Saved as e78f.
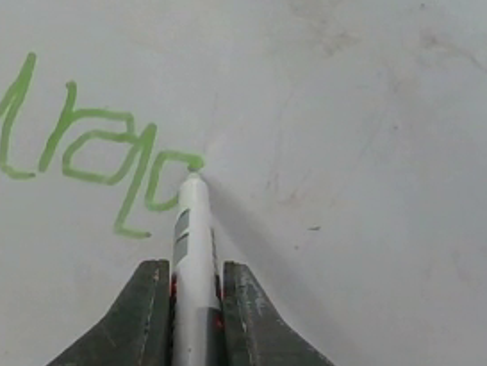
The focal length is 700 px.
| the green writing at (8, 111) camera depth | 0.205m. |
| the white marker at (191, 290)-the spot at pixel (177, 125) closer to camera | The white marker at (191, 290). |
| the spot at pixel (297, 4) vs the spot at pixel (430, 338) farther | The spot at pixel (430, 338). |
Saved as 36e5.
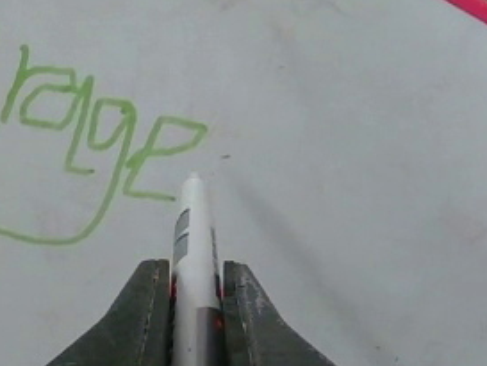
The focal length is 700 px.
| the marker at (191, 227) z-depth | 0.162m. |
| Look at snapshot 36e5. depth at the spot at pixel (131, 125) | 0.251m. |
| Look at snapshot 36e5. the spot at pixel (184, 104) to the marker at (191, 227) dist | 0.092m. |
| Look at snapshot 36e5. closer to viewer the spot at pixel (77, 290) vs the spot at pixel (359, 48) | The spot at pixel (359, 48). |
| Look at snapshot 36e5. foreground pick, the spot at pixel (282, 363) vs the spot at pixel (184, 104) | The spot at pixel (282, 363). |
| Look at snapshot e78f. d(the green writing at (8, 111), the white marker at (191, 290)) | 0.103m. |
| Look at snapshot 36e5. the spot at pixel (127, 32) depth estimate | 0.240m. |
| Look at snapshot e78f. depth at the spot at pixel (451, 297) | 0.205m. |
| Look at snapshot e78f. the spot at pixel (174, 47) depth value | 0.190m. |
